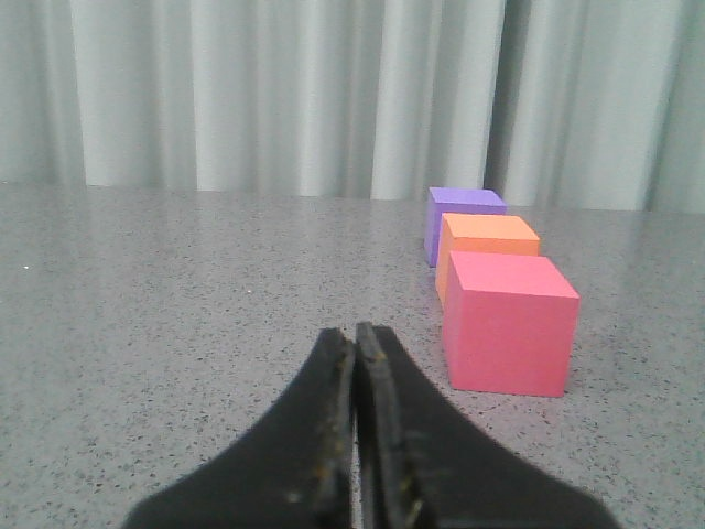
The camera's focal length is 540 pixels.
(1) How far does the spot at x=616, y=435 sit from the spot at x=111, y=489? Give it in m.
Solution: 0.233 m
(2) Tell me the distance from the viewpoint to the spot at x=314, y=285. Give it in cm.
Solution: 43.0 cm
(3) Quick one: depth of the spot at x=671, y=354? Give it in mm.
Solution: 350 mm
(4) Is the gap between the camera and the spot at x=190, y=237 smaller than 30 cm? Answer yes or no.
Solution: no
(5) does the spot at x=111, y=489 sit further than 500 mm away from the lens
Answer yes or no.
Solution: no
